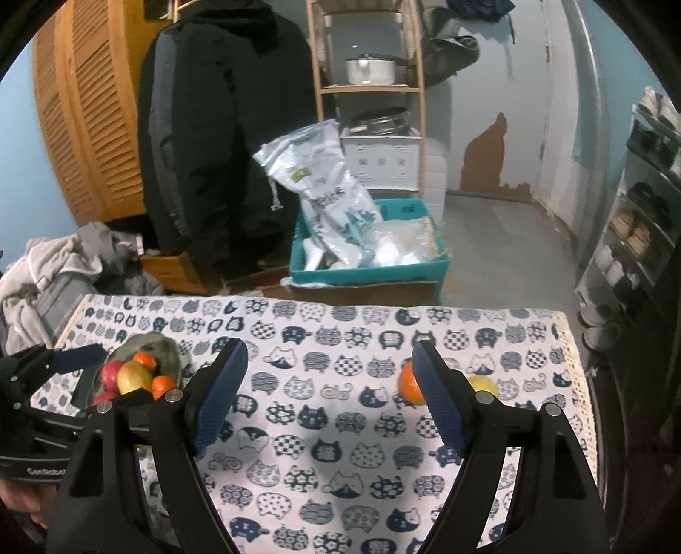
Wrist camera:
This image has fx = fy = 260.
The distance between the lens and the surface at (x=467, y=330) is 36 cm.
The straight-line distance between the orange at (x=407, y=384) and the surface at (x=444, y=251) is 33 cm.
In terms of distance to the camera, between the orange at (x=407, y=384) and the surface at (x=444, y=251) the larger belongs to the surface at (x=444, y=251).
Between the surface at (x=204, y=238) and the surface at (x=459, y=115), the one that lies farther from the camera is the surface at (x=459, y=115).
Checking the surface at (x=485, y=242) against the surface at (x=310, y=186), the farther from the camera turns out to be the surface at (x=485, y=242).
